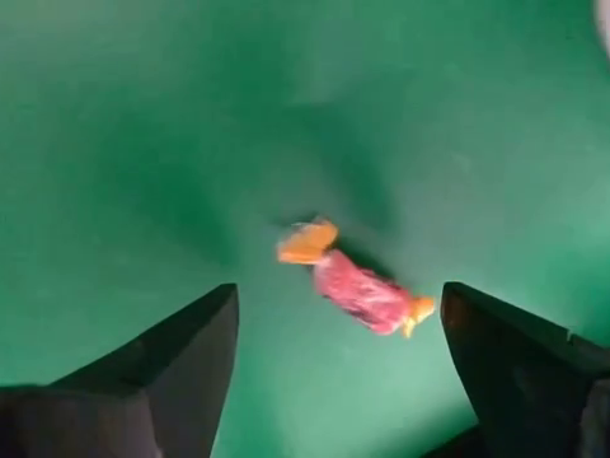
**How far is the pink sweet seen at x=364, y=291 from me, looking through this camera?
A) 12.2 cm B) 7.4 cm**
A

**Estimate depth: the point at x=125, y=252.
A) 11.3 cm B) 21.7 cm**
A

**Is the point at x=85, y=323 less than 5 cm away from where the picture was taken?
A) No B) Yes**
A

**Going by depth from the camera, is the point at x=64, y=286 the nearer one relative to the point at x=514, y=242?
A) Yes B) No**
A

**Straight-line distance, the point at x=589, y=75 to the pink sweet seen at x=364, y=291?
A) 40.7 cm B) 24.4 cm C) 14.6 cm D) 8.7 cm**
D

